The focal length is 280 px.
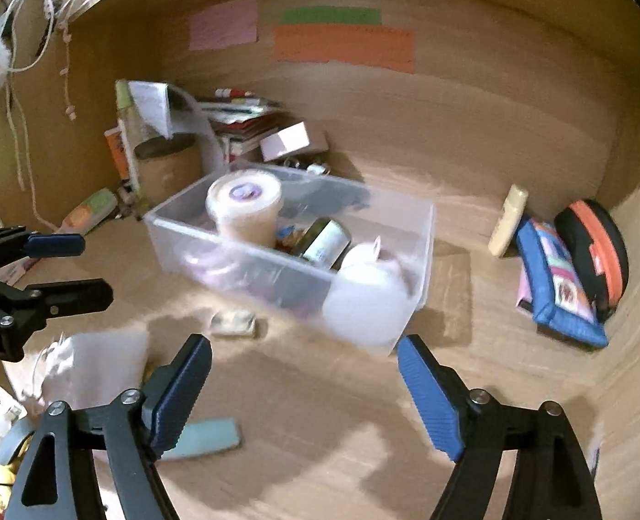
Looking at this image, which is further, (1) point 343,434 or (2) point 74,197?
(2) point 74,197

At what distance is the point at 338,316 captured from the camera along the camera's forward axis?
214 mm

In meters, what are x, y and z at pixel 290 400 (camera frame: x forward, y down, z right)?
(0.189, 0.103, -0.021)

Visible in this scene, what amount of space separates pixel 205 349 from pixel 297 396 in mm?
116

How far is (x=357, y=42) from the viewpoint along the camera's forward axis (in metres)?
0.299

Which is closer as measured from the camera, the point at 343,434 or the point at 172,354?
the point at 343,434

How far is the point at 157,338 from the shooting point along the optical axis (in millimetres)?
217

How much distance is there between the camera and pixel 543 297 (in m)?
0.213

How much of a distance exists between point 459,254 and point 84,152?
1.957 feet

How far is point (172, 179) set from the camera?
28.8 centimetres

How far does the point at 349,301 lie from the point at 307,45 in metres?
0.362

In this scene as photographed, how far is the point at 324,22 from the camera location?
292 mm

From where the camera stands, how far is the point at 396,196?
0.969 ft

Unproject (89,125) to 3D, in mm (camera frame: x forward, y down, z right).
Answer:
(311, -228, -377)

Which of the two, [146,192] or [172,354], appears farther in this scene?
[146,192]

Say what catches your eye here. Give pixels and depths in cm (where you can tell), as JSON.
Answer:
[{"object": "white round tub", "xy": [243, 209], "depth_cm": 22.2}, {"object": "blue pouch", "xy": [554, 282]}, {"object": "dark jar", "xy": [323, 243], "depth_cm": 25.1}, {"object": "clear plastic bin", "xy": [422, 232]}]

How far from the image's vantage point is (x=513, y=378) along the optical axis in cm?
20.2

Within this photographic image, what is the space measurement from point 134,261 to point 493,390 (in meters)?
0.410
